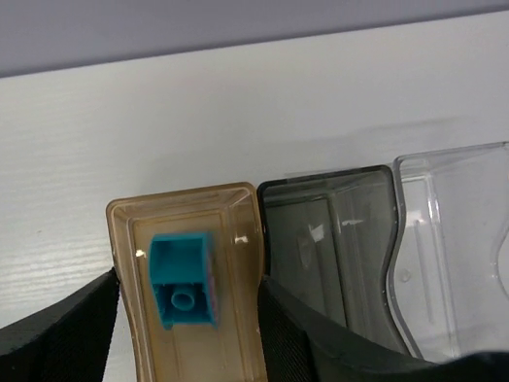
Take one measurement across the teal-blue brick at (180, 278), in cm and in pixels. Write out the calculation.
Actual span ~ 5.4 cm
Opposite edges: (178, 234), (183, 324)
Apparent span = sqrt((183 - 178)**2 + (324 - 234)**2) = 90 px
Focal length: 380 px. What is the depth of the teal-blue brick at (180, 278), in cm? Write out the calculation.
Depth = focal length * actual span / apparent span = 380 * 5.4 / 90 = 22.8 cm
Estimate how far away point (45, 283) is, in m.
0.258
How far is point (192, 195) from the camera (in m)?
0.202
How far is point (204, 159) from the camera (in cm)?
27.1
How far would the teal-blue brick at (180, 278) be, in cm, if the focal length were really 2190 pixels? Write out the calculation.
Depth = focal length * actual span / apparent span = 2190 * 5.4 / 90 = 131.4 cm
